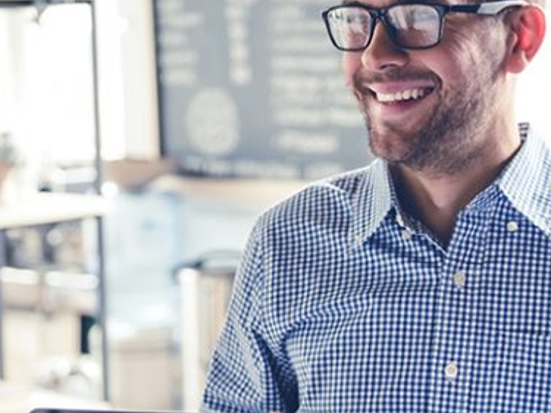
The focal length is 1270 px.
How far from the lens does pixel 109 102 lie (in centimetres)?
388

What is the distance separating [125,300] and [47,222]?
125 centimetres

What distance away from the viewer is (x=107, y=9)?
12.5 ft

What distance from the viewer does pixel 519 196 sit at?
1.51 meters

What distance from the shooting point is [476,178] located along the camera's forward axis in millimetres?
1557

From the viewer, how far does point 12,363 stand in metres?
4.06

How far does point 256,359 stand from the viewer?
5.24ft

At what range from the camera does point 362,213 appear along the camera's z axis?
159cm

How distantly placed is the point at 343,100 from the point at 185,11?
1.88 feet

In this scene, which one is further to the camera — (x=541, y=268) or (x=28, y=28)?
(x=28, y=28)

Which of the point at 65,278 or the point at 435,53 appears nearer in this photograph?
the point at 435,53

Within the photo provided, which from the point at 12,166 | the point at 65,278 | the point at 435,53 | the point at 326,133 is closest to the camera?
the point at 435,53

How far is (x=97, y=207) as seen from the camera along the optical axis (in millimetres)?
2641

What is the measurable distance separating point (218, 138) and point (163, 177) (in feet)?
0.73

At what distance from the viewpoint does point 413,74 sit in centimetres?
150

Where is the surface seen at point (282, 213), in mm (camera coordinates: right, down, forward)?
(9, 9, 1642)

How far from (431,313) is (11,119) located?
9.34 ft

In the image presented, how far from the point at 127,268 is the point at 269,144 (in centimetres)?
76

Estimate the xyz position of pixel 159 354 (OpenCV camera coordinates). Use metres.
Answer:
(-0.31, 0.39, 3.37)

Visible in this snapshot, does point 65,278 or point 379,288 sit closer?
point 379,288

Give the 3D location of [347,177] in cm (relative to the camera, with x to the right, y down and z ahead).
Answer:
(9, -4, 169)

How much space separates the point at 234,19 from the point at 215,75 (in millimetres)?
158

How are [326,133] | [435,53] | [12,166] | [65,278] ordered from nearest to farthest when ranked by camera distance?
[435,53] < [12,166] < [326,133] < [65,278]
